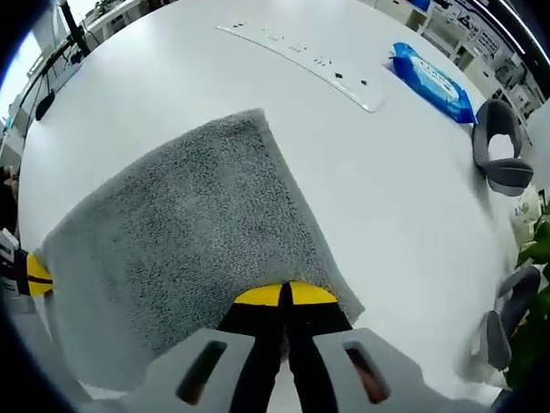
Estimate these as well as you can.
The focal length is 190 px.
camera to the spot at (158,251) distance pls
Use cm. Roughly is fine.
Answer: 11 centimetres
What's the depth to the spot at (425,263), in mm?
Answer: 132 millimetres
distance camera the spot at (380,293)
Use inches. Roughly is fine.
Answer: 5 inches
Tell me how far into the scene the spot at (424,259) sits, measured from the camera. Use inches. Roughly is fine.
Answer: 5 inches
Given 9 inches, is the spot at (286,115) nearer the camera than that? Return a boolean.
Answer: true
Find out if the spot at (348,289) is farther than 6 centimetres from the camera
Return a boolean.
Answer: true
